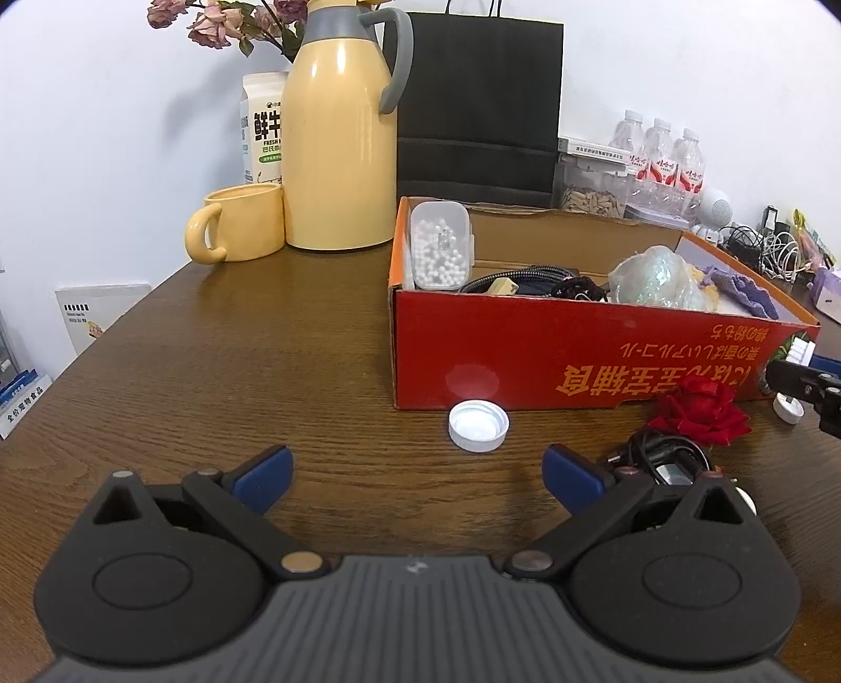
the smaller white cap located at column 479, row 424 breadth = 3.1cm
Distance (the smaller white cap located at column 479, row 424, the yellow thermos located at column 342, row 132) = 33.7cm
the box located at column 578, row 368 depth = 19.4cm
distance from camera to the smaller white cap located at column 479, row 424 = 19.1cm
